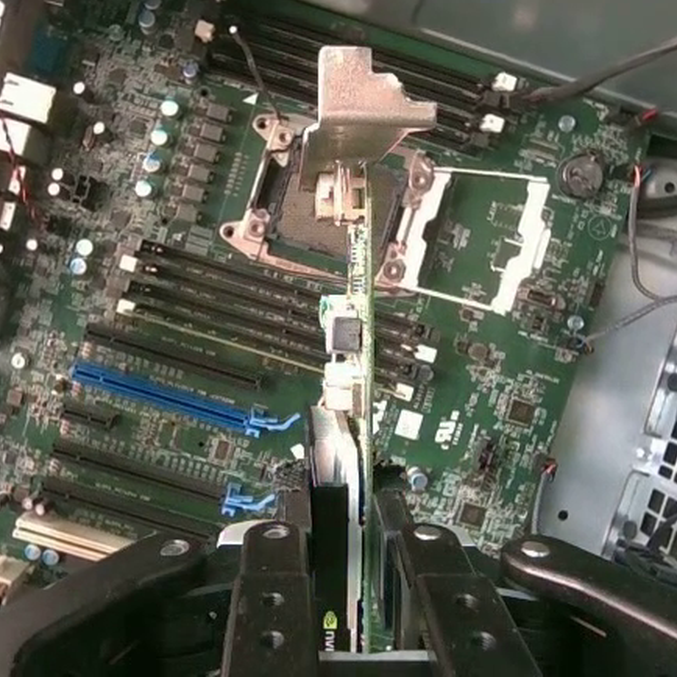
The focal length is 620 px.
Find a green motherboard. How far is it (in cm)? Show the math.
Position in the image: (467, 415)
Edge pixels: (3, 238), (565, 401)
Apparent size = √((565 − 3)² + (401 − 238)²) = 585 px
True size ≈ 29.4 cm
Distance from the camera = focal length × true size / apparent size = 620 × 29.4 / 585 = 31.2 cm
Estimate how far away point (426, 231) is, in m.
0.301
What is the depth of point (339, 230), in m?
0.306
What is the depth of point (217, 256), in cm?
30.7
